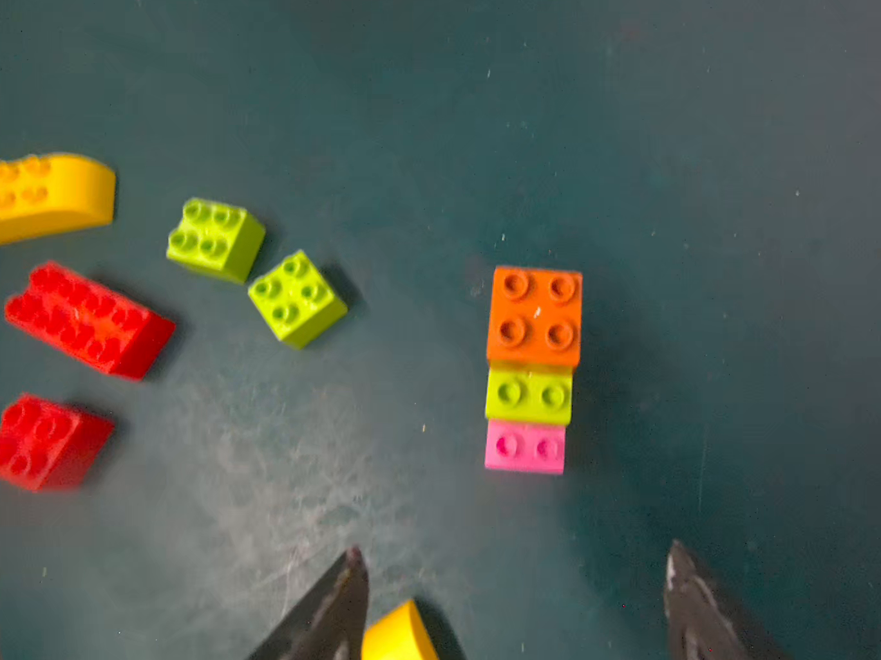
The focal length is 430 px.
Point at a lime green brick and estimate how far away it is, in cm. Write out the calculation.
Position in the image: (219, 235)
Edge pixels: (202, 273), (229, 205)
Size in the image = √((229 − 202)² + (273 − 205)²) = 73 px
Actual size ≈ 3.7 cm
Depth = focal length × actual size ÷ size in the image = 430 × 3.7 ÷ 73 = 21.8 cm
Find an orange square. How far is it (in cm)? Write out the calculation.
Position in the image: (536, 296)
Edge pixels: (532, 365), (540, 269)
Size in the image = √((540 − 532)² + (365 − 269)²) = 96 px
Actual size ≈ 3.3 cm
Depth = focal length × actual size ÷ size in the image = 430 × 3.3 ÷ 96 = 14.8 cm
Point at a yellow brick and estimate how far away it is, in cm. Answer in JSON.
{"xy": [42, 195], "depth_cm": 23.9}
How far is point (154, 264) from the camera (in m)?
0.250
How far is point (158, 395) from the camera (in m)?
0.227
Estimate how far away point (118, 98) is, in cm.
28.5
